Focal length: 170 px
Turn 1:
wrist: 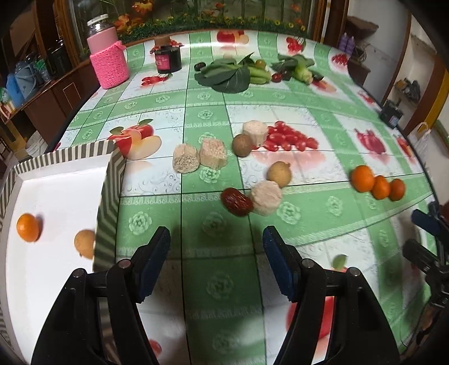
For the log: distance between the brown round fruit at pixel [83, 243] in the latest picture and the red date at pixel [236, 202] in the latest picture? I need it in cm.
13.5
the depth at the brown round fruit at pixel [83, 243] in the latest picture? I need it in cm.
10.7
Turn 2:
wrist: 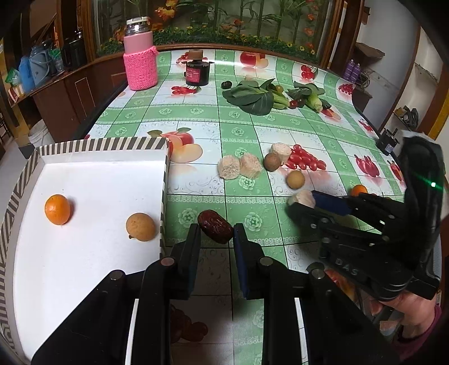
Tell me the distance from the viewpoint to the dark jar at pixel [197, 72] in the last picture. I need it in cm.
33.7
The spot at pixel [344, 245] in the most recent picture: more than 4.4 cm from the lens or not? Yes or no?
yes
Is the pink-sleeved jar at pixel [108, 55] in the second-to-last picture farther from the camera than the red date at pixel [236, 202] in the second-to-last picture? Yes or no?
yes
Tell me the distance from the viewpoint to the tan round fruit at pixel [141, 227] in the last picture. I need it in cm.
13.8
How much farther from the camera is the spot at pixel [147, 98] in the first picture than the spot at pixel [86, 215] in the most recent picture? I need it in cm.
10.4
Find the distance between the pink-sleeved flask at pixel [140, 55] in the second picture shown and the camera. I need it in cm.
27.1
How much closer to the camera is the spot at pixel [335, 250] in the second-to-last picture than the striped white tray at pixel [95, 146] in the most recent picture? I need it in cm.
5.6
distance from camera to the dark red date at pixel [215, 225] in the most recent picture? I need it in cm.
11.5
